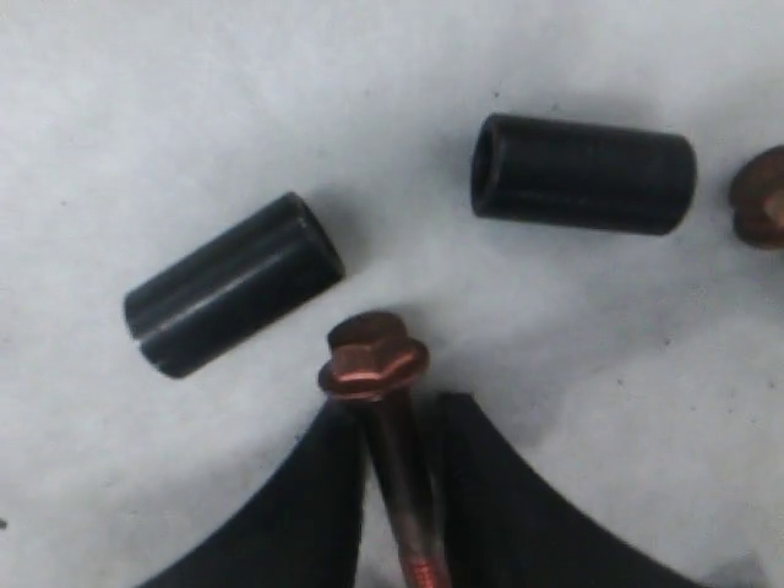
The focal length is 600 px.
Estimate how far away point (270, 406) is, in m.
0.12
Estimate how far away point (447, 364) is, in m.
0.12
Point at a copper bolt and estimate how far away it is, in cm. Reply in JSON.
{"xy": [757, 184], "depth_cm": 10.9}
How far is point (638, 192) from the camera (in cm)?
10.0
